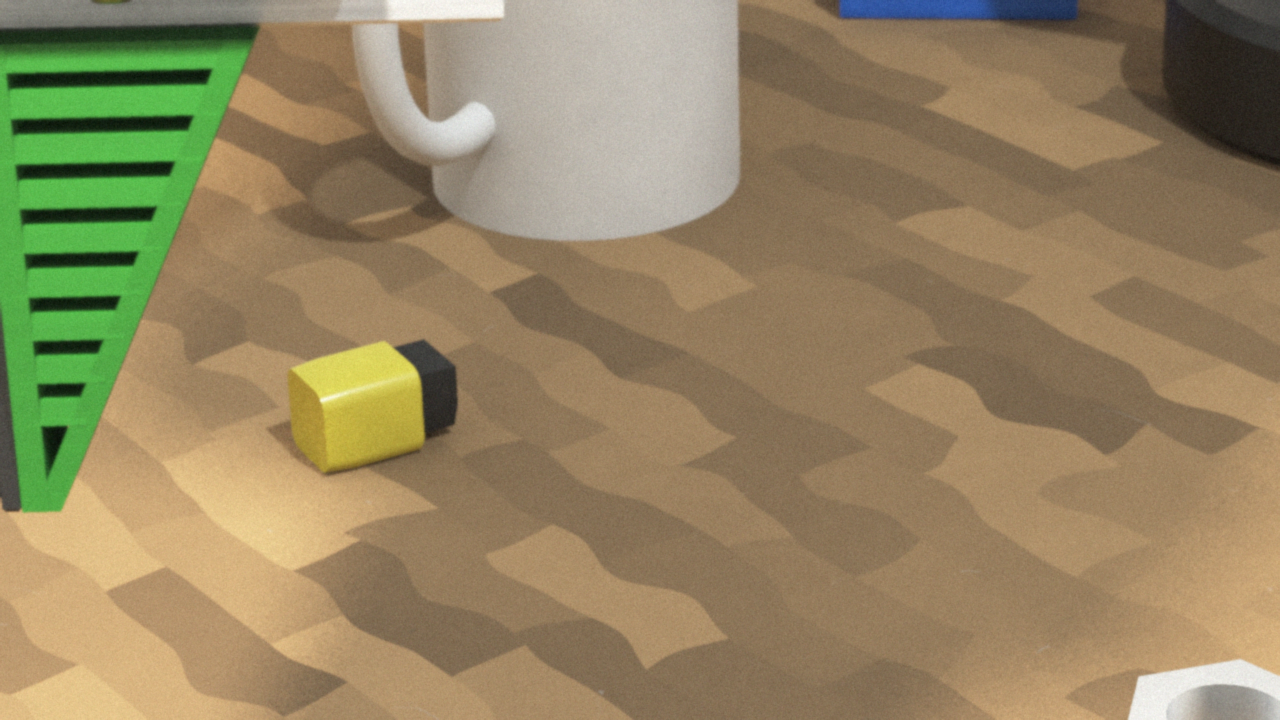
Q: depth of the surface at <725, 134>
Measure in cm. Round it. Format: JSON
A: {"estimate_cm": 75}
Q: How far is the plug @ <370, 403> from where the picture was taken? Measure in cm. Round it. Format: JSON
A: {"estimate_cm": 63}
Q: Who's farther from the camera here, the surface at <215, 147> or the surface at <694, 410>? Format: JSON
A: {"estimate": "surface at <215, 147>"}
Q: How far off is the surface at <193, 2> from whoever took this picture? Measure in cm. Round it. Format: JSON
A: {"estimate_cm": 33}
